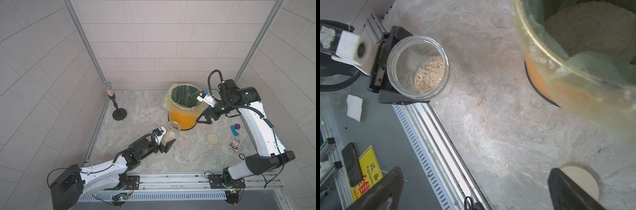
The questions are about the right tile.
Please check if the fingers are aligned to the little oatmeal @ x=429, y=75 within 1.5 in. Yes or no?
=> no
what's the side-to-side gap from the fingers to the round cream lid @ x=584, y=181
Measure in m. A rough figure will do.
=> right 0.23 m
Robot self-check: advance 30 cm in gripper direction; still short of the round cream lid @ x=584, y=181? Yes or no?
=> no
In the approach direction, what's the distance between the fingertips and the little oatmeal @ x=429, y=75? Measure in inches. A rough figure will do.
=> 7 in
